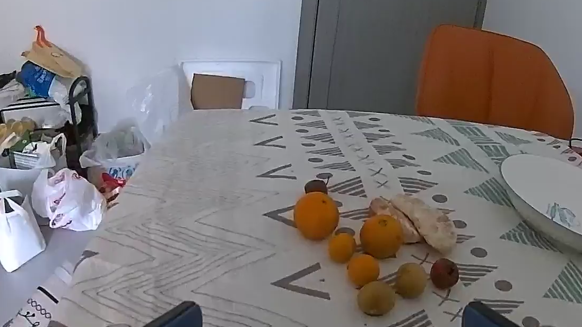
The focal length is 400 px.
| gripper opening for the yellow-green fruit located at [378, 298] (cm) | 3 |
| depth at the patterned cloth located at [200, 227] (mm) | 348 |
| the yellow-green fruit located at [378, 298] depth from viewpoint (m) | 0.28 |
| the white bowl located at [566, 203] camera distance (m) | 0.47 |
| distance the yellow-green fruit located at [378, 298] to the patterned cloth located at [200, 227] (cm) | 17 |
